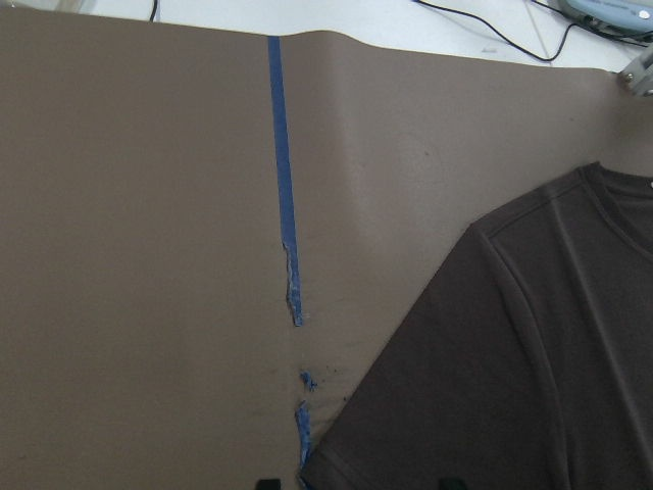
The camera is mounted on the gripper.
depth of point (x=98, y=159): 32.3 cm
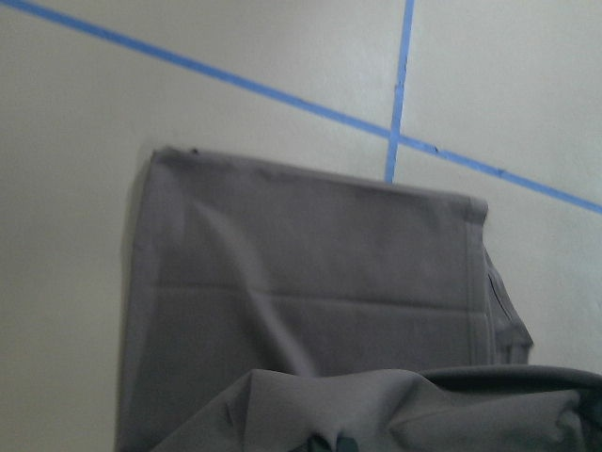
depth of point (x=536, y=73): 52.0 cm
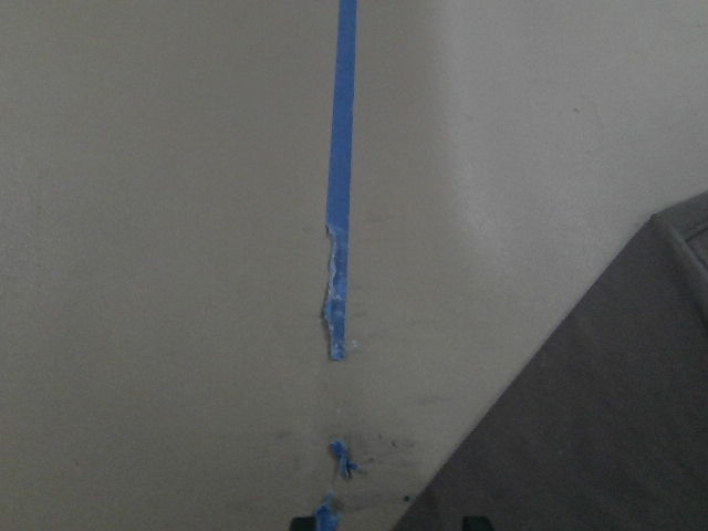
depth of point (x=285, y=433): 17.9 cm
